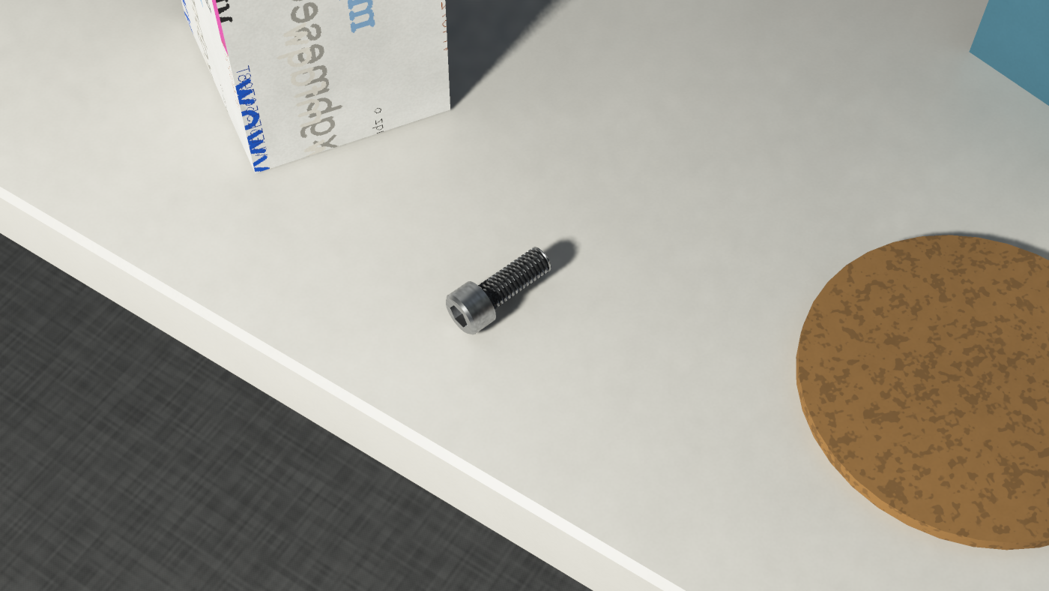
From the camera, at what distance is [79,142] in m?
0.405

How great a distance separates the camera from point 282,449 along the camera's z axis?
52.99 inches

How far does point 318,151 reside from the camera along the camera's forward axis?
1.321ft

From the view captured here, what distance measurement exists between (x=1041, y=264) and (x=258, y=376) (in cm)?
21.4

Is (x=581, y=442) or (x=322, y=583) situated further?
(x=322, y=583)

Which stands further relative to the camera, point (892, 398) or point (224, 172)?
point (224, 172)

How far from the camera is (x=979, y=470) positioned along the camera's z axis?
0.343 meters

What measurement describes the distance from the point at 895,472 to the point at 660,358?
2.58 inches

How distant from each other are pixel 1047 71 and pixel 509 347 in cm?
18.1

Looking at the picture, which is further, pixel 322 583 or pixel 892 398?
pixel 322 583

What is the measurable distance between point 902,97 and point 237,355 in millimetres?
209

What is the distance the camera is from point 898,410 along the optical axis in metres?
0.353

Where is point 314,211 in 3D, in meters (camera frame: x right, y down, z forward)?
(-0.059, -0.024, 0.392)

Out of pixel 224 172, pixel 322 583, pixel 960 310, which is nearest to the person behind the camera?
pixel 960 310

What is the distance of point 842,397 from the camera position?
1.164ft

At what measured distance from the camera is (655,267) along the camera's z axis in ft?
1.254

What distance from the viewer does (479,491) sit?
35.2 cm

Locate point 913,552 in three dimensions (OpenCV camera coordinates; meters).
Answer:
(0.093, 0.061, 0.335)

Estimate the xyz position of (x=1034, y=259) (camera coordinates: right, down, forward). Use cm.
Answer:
(13.8, -1.0, 38.0)

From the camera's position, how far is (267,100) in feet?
1.239

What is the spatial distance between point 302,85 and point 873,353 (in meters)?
0.167

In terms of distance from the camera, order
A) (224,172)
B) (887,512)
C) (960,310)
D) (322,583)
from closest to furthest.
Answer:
(887,512) < (960,310) < (224,172) < (322,583)

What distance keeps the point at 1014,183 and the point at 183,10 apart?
0.255 m
